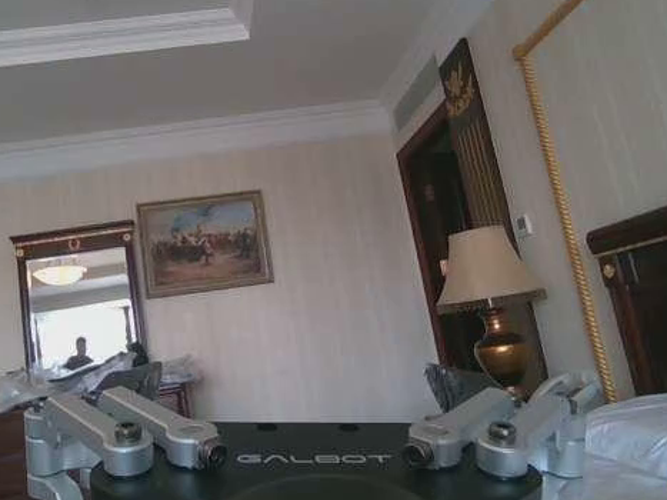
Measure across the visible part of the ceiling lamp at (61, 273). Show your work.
Actual size ≈ 31.2 cm
Edges: (33, 273), (84, 273)
Size in pixels = 84 - 33 = 51 px
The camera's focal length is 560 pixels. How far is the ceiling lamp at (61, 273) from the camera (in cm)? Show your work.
Depth = focal length * actual size / size in pixels = 560 * 31.2 / 51 = 342.6 cm
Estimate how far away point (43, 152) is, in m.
3.630
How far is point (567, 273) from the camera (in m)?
2.163
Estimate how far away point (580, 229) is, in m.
2.054
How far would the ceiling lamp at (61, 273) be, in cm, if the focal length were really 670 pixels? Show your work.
Depth = focal length * actual size / size in pixels = 670 * 31.2 / 51 = 409.9 cm
